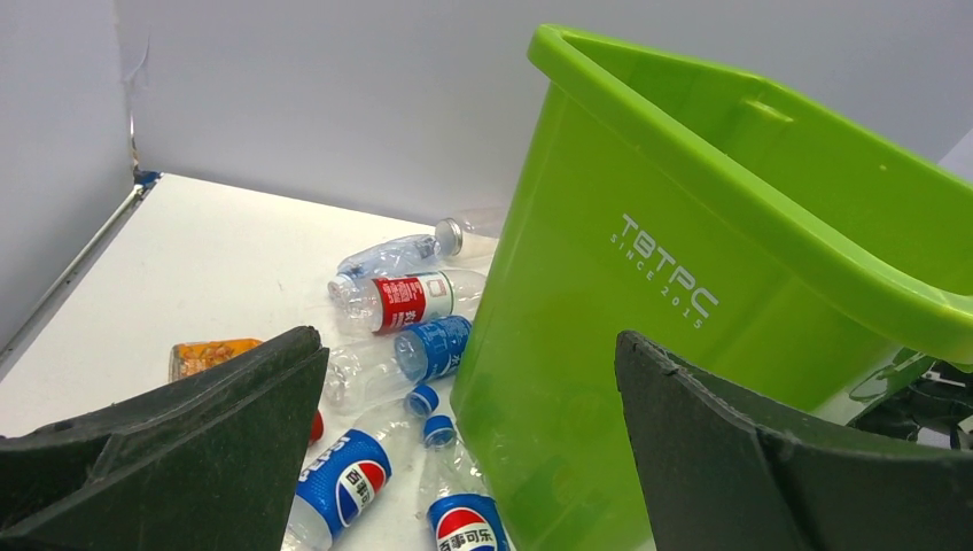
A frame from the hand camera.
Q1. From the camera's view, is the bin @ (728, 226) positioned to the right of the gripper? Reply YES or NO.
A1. YES.

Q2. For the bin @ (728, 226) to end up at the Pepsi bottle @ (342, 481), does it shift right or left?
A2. Left.

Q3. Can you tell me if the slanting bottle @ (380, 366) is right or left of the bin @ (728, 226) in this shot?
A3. Left.

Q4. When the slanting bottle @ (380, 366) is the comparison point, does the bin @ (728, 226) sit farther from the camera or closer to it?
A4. Closer.

